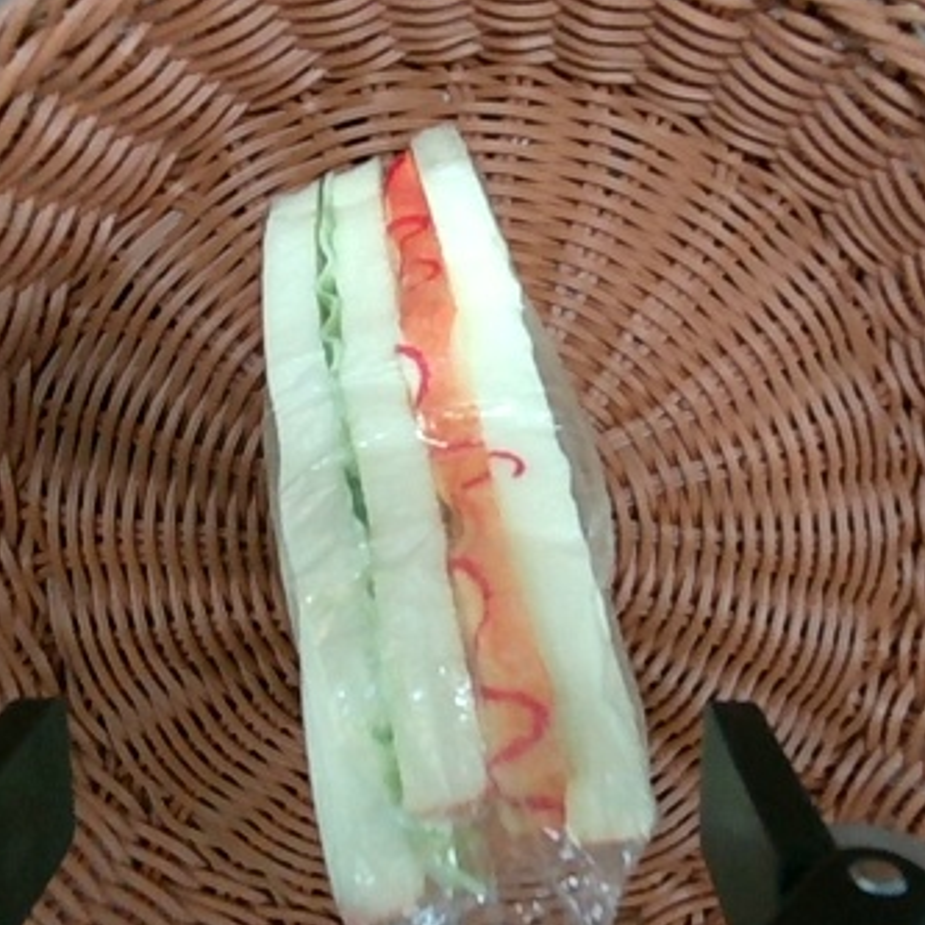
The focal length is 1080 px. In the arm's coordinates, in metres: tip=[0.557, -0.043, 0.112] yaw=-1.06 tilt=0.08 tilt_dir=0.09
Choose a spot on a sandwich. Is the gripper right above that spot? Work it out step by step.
Sandwich: pixel (445, 559)
Going straight down, the gripper lands at: (394, 720)
Gap right in the image ≈ 0.008 m
Gap up in the image ≈ 0.023 m
Image right, in the arm's axes = (cos(yaw), sin(yaw)) = (cos(-1.06), sin(-1.06)) = (0.489, -0.872)
Image up, in the arm's axes = (-sin(yaw), cos(yaw)) = (0.872, 0.489)
Move = gap right × image right + gap up × image up = 0.008 × (0.489, -0.872) + 0.023 × (0.872, 0.489) = (0.024, 0.004) m
Goal = tip + move = (0.557, -0.043) + (0.024, 0.004) = (0.581, -0.039) m
Distance to move = √(0.024² + 0.004²) = 0.024 m
Lined up (within 0.02 m)? 0.024 ≥ 0.02, so no
